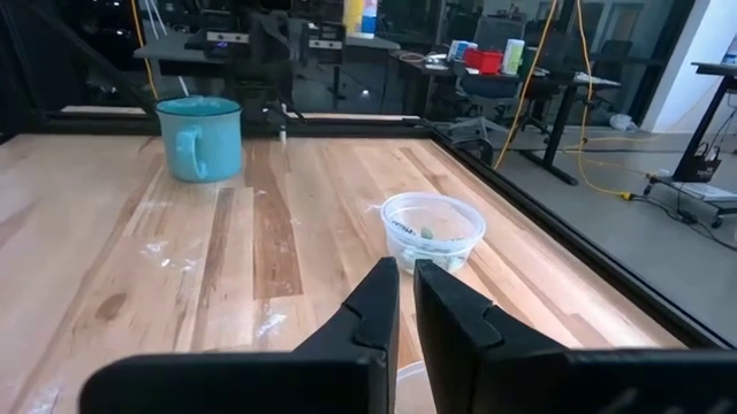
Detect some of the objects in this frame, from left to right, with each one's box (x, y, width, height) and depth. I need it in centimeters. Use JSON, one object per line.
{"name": "teal mug", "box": [155, 97, 87, 86], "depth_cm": 46.7}
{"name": "clear plastic container", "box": [381, 192, 105, 81], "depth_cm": 41.6}
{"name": "black desk", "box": [395, 56, 226, 129], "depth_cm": 312.3}
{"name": "black office chair", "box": [443, 12, 36, 32], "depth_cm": 339.9}
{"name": "black office chair", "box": [449, 17, 76, 123], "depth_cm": 322.1}
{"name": "red box", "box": [464, 48, 39, 27], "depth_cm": 263.6}
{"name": "black office chair", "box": [506, 32, 65, 111], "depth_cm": 304.7}
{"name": "black office chair", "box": [563, 31, 23, 41], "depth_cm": 324.8}
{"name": "black office chair", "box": [592, 40, 41, 72], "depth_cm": 400.6}

